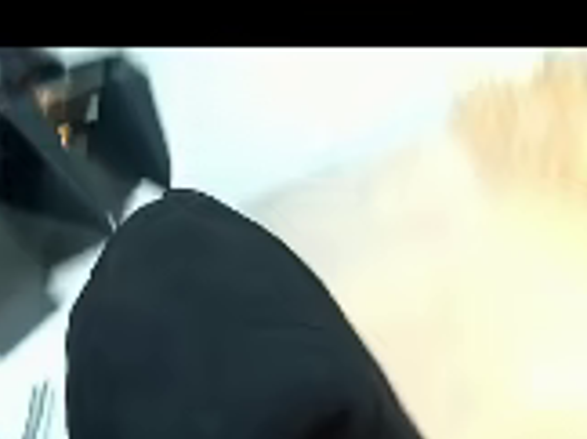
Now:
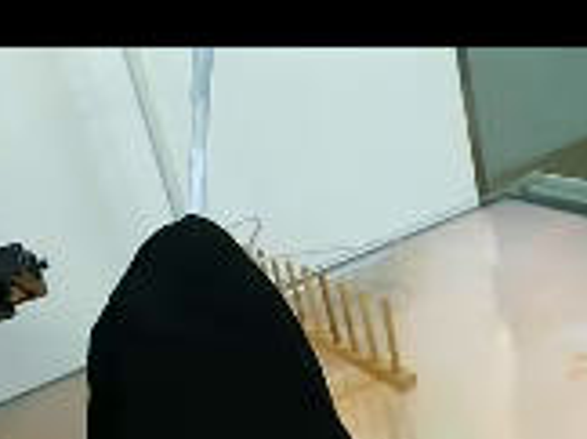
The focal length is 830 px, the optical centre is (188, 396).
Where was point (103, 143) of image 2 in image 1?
out of view
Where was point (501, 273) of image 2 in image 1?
out of view
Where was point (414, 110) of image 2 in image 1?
out of view
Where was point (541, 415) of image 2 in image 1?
out of view
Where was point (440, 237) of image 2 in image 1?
out of view
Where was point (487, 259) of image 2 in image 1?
out of view
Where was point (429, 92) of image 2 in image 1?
out of view
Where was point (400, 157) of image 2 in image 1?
out of view
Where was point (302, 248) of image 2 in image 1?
out of view
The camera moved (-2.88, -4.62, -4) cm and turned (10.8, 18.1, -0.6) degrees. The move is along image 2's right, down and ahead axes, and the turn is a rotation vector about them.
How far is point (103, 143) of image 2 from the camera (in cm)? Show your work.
Match in image 1: out of view, so can't triangulate
Depth ≈ 116.0 cm
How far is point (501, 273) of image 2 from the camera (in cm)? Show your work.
Match in image 1: out of view, so can't triangulate
Depth ≈ 108.0 cm
